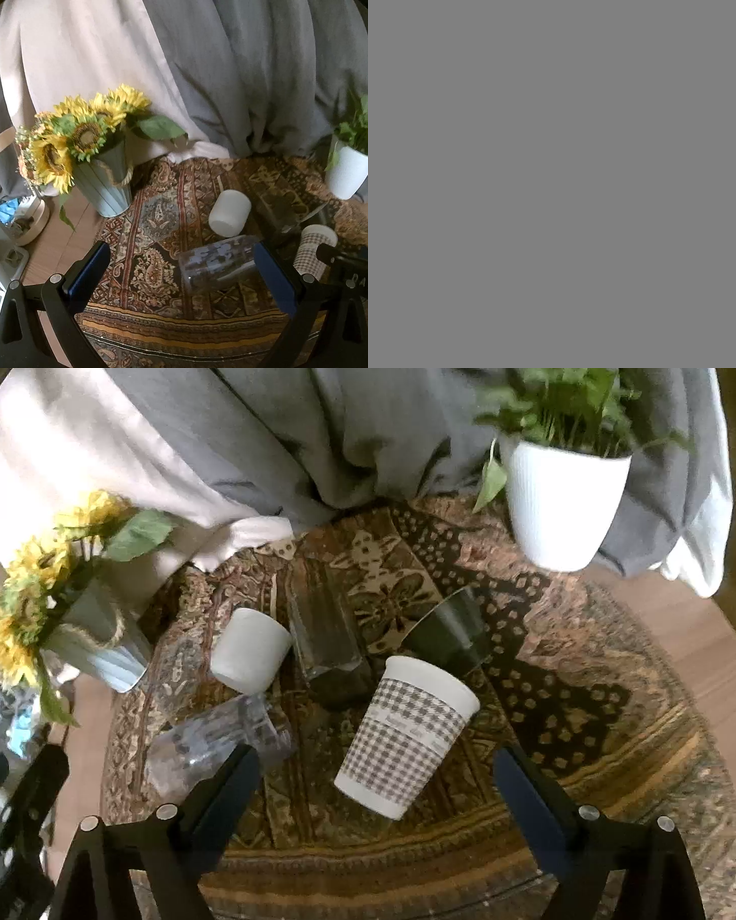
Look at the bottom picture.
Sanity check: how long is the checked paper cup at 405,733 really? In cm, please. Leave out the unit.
9.6

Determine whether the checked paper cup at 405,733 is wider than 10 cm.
No

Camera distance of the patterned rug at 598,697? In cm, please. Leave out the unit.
21.3

